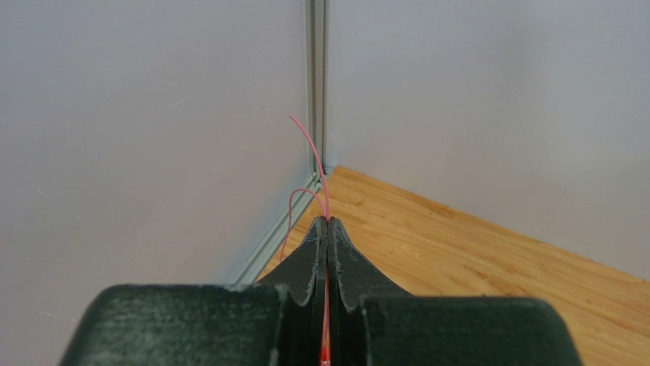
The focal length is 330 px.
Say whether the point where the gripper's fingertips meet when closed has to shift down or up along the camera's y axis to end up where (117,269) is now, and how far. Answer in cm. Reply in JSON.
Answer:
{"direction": "down", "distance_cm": 7.8}

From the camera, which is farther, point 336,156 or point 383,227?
point 336,156

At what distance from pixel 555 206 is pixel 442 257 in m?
0.225

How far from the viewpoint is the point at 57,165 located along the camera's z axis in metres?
0.281

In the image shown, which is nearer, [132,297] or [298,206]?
[132,297]

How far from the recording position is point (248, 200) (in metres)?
0.595

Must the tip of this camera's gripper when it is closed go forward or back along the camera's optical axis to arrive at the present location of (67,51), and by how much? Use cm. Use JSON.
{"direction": "forward", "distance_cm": 10.8}

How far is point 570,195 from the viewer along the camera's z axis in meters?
0.578

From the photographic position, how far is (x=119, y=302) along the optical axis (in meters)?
0.032

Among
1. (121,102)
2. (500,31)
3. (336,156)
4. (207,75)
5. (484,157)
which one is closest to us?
(121,102)

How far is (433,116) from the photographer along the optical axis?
0.597 metres

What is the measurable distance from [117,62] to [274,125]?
0.995ft

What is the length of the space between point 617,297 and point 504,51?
50.0 centimetres

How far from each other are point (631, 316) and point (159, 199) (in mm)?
791

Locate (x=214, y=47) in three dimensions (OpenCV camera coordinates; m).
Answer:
(-0.139, -0.166, 0.394)

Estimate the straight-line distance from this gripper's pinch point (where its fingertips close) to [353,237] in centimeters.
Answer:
53.1

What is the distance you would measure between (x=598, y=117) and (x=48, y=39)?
0.644 m

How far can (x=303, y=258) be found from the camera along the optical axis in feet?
0.317

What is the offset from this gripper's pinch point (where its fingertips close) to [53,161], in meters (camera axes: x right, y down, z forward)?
(-0.234, -0.040, 0.128)

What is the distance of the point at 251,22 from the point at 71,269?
1.166ft

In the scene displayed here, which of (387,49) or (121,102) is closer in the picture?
(121,102)

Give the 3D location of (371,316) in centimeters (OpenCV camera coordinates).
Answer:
(0.4, 1.3, 3.2)

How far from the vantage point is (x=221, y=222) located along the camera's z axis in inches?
21.53

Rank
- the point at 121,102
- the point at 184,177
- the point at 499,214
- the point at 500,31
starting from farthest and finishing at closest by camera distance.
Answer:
the point at 499,214 > the point at 500,31 > the point at 184,177 > the point at 121,102

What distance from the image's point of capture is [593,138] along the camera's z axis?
1.630 ft

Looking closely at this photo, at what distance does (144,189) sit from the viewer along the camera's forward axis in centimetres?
37.7

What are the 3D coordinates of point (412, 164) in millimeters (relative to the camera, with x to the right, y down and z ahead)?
(176, -45, 699)
